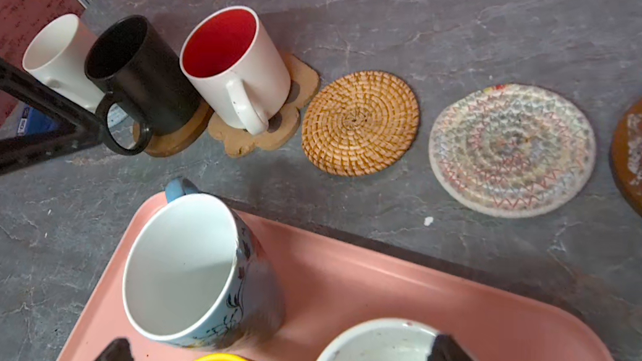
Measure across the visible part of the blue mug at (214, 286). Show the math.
Real size ~ 11.2 cm
Edges: (135, 240), (279, 325)
Size in the image = sqrt((279 - 135)**2 + (325 - 240)**2) = 167 px
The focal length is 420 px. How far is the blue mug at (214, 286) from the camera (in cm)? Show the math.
Distance from the camera = focal length * real size / size in the image = 420 * 11.2 / 167 = 28.2 cm
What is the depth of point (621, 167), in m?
0.263
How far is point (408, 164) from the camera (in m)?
0.338
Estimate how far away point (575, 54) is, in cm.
32.7
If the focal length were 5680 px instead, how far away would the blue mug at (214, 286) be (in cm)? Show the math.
Distance from the camera = focal length * real size / size in the image = 5680 * 11.2 / 167 = 380.9 cm
